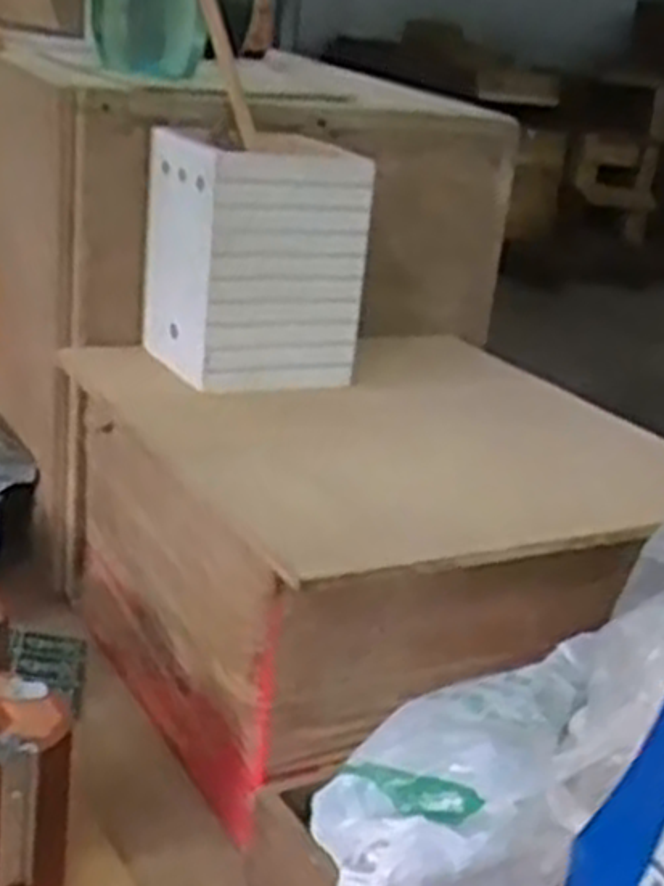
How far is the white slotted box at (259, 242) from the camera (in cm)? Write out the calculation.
Endpoints: (260, 134), (260, 391)
Real size ≈ 16.7 cm
Size in pixels = 391 - 134 = 257 px
Focal length ≈ 1240 px
Depth = focal length × real size / size in pixels = 1240 × 16.7 / 257 = 80.6 cm
